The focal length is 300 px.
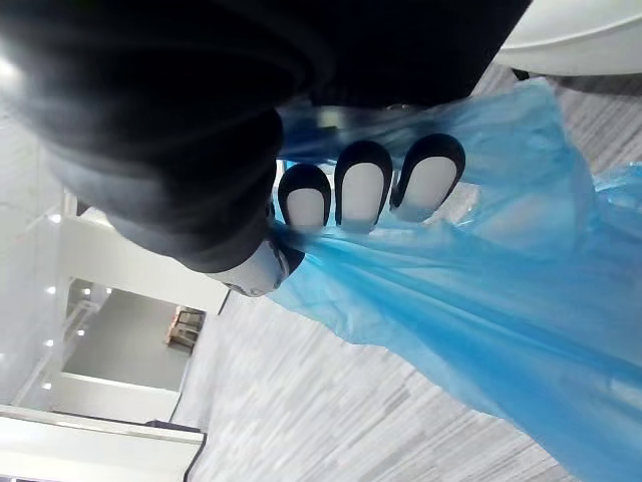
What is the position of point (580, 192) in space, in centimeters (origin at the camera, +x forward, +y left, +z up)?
(16.9, -15.0, 3.4)

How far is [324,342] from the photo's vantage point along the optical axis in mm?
1443

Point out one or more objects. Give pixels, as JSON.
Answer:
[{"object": "blue film", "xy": [482, 302]}]

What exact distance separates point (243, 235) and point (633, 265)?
26.2 cm

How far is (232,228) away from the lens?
2.50 inches

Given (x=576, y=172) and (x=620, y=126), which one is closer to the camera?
(x=576, y=172)

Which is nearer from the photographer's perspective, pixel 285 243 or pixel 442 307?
pixel 285 243

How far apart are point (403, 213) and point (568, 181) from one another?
0.414 ft

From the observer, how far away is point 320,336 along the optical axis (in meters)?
1.50

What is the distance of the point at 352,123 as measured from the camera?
0.07 meters

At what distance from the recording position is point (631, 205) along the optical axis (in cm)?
20.2

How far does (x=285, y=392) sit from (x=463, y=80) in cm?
177.1

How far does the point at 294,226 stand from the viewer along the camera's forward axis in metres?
0.09

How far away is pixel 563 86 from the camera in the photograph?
0.75 m

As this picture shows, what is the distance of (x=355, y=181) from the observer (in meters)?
0.09

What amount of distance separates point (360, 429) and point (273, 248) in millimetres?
1114

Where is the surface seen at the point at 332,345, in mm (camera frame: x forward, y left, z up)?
(1361, -89, -421)

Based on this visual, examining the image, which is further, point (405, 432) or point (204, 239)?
point (405, 432)
